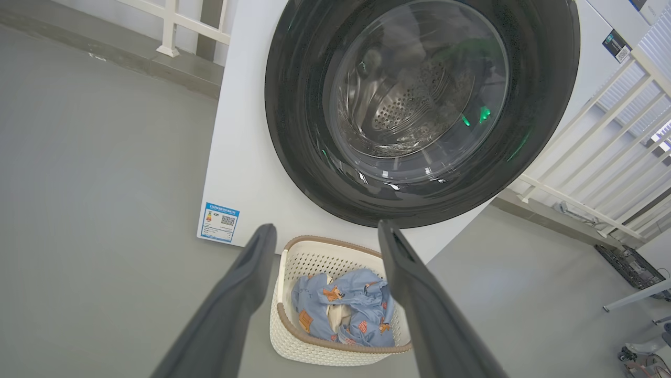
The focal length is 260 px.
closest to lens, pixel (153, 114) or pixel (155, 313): pixel (155, 313)
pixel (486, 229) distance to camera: 129 cm
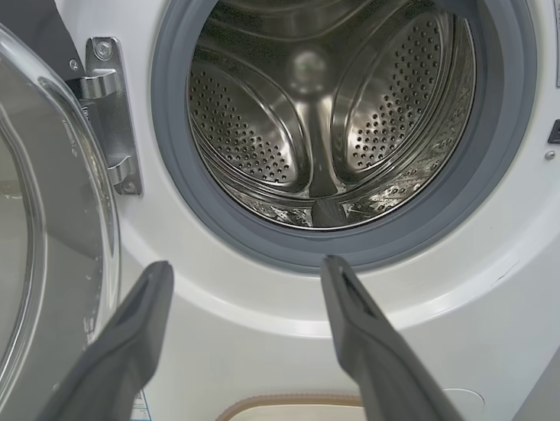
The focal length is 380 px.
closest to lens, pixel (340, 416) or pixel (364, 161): pixel (340, 416)
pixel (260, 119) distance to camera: 63 cm
